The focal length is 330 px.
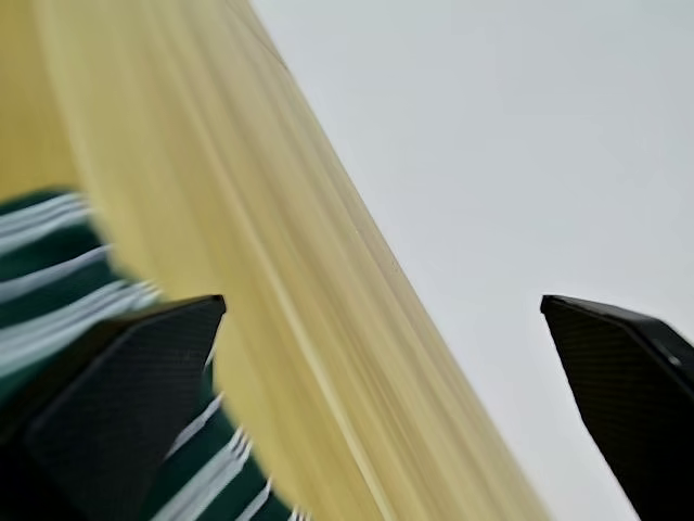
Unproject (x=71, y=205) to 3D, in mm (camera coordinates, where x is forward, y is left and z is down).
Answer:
(188, 162, -41)

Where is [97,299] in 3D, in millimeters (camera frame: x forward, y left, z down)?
(180, 140, 11)

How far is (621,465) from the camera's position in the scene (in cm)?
6.5

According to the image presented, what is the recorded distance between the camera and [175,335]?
0.237ft

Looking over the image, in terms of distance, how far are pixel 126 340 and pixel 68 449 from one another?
17 mm

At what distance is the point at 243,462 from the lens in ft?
0.63

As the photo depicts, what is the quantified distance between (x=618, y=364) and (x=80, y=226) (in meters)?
0.24

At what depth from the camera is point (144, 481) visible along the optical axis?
64mm

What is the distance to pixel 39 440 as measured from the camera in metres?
0.04

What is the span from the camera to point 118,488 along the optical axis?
0.06 metres

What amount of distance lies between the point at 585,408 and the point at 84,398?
0.322ft

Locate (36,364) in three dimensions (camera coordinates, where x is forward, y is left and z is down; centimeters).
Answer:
(15.0, 14.6, 4.0)

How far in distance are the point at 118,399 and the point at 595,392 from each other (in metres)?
0.09

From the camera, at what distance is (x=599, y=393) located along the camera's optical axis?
71mm

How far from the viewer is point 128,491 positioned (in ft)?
0.19

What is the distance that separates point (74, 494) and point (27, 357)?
148 millimetres

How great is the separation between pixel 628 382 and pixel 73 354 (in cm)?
9.8

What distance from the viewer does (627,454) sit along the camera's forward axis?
2.47 inches
